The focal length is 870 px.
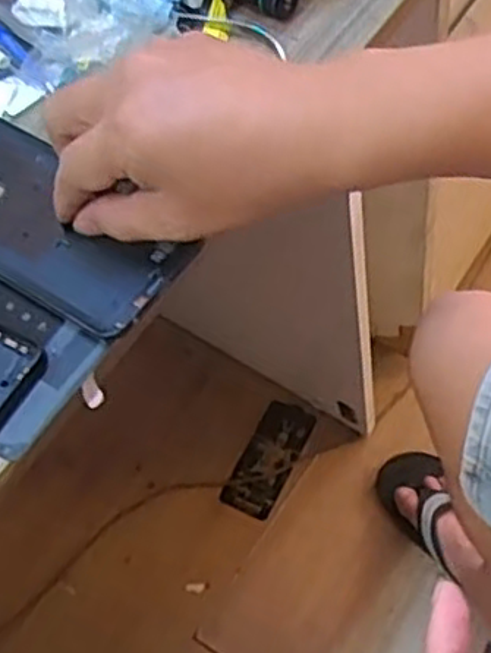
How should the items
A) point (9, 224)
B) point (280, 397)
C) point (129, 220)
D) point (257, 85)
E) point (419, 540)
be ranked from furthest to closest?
point (280, 397) → point (419, 540) → point (9, 224) → point (129, 220) → point (257, 85)

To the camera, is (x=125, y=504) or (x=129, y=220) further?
(x=125, y=504)

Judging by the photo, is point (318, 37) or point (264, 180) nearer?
point (264, 180)

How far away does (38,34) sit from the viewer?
497mm

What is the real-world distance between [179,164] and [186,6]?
0.185 meters

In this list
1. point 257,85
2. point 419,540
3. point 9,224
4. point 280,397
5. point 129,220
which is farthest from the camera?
point 280,397

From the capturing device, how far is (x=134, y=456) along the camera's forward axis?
3.806 feet

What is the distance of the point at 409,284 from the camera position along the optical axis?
39.24 inches

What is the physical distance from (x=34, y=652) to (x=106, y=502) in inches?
7.61

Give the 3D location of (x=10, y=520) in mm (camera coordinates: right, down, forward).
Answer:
(-295, 245, 1128)

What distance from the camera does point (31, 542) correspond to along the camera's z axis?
1.126 m

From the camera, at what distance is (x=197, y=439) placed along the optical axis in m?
1.171

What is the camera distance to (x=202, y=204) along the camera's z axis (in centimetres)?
37.1

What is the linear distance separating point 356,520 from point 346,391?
0.164m

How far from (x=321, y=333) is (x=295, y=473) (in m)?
0.205

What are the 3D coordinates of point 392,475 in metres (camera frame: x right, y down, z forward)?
(0.188, 0.191, 1.108)

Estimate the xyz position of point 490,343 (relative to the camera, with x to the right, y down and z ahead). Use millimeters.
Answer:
(180, 12, 628)

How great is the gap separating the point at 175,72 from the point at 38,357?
14.6 centimetres

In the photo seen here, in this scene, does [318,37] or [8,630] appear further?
[8,630]

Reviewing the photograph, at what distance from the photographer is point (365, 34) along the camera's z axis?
0.491 m

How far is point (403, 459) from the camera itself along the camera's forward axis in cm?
110.0

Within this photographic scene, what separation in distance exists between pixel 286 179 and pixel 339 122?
0.032 meters

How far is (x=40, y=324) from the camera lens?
421mm
